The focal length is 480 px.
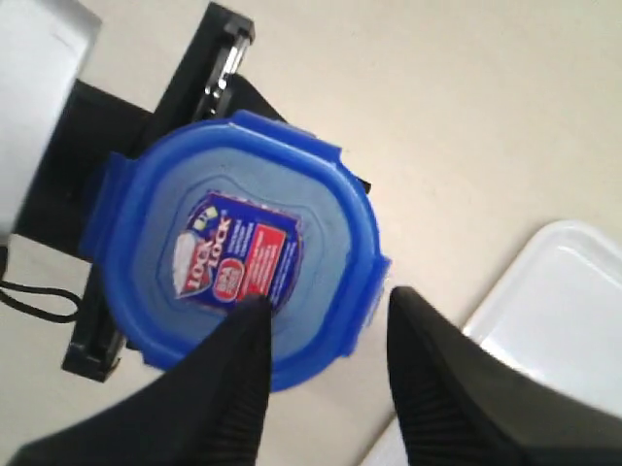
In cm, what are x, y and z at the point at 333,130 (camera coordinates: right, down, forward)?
(1.9, -6.6, 37.6)

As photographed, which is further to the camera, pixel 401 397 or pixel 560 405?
pixel 401 397

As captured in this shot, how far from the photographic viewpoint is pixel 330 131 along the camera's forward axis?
0.376 meters

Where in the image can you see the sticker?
(238, 263)

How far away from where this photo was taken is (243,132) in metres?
0.126

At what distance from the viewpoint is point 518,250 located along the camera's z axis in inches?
14.16

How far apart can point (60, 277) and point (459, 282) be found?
0.992ft

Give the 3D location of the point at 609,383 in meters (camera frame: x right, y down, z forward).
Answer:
(0.215, 0.121, 0.346)

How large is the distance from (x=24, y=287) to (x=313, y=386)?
0.755 ft

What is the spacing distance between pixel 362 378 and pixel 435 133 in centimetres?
19.4

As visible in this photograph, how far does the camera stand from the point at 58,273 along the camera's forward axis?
14.57 inches

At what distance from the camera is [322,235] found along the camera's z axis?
0.425 feet

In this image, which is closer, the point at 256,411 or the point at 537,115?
the point at 256,411

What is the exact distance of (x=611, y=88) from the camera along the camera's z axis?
0.371m

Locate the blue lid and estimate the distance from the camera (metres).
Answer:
(311, 215), 0.129 metres

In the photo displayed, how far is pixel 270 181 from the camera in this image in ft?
0.421

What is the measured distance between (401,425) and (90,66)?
382mm

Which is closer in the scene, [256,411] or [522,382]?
[522,382]

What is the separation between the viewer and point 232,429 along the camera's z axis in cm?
7.4
